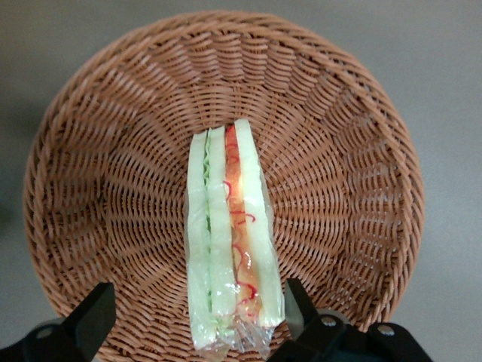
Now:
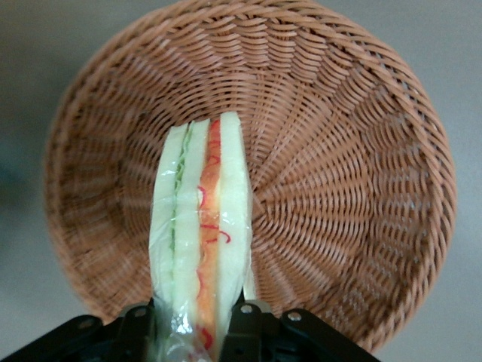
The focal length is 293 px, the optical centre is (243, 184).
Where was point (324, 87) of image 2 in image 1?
[296, 96]
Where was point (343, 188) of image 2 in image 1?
[321, 189]
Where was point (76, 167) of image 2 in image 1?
[57, 182]
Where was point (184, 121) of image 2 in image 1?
[166, 133]
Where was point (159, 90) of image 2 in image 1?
[140, 105]
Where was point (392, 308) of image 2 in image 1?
[378, 299]
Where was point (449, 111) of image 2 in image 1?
[408, 114]
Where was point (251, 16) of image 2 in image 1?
[225, 32]
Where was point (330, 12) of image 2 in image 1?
[297, 27]
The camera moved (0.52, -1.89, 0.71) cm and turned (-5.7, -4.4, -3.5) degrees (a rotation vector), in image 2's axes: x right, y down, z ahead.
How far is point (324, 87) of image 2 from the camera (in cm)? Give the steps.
Same point in image 1: (296, 96)
Lens distortion: small
Corrected for the turn = (296, 96) rotated by (5.7, 4.4, 3.5) degrees = (329, 66)
Parallax in y = 66 - 87 = -21 px
Pixels from centre = 66 - 184 = -118 px
Depth = (focal length × move down - pixels from centre × move ahead) / parallax = (293 × (-1.89) - (-118) × 0.71) / (-21) = (-553.77 - (-83.78)) / (-21) = -469.99 / (-21) = 22.4 cm
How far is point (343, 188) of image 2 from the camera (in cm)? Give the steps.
Same point in image 1: (321, 189)
Lens distortion: small
Corrected for the turn = (321, 189) rotated by (5.7, 4.4, 3.5) degrees = (346, 165)
Parallax in y = 165 - 188 = -23 px
Pixels from centre = 165 - 184 = -19 px
Depth = (focal length × move down - pixels from centre × move ahead) / parallax = (293 × (-1.89) - (-19) × 0.71) / (-23) = (-553.77 - (-13.49)) / (-23) = -540.28 / (-23) = 23.5 cm
